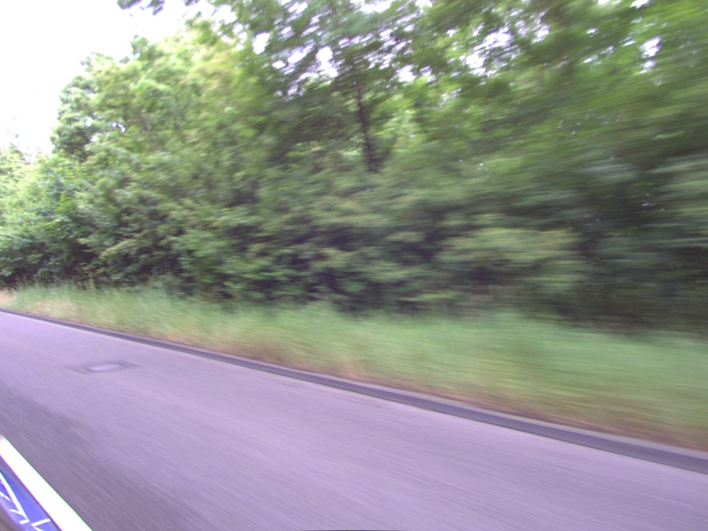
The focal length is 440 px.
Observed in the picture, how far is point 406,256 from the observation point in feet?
27.9

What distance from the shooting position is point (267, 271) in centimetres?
940

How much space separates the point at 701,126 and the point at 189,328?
8.88m

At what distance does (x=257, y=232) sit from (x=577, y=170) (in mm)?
6935

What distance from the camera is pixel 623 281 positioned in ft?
21.4

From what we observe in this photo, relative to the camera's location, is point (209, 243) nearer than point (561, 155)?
No

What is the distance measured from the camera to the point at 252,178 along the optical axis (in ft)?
36.4

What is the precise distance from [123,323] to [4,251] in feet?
46.5

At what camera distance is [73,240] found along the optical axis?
15942 mm

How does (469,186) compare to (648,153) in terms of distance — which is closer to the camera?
(648,153)

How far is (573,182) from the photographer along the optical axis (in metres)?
5.86

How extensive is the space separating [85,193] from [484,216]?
613 inches

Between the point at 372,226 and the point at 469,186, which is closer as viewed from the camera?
the point at 469,186

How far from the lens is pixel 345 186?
26.7 ft

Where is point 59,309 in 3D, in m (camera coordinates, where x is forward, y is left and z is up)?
(13.82, 9.20, -1.34)

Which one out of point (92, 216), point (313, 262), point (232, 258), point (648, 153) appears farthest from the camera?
point (92, 216)

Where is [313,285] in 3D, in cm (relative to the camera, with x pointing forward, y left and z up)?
(938, 86, -42)

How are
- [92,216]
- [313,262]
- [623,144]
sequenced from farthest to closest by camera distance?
[92,216]
[313,262]
[623,144]

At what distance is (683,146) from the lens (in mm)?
5495

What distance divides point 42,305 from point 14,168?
59.4 ft

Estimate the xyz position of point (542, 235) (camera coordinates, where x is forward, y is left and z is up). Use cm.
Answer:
(630, -270, 42)

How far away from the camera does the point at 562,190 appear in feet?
21.2

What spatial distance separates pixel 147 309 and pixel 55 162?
52.5 feet
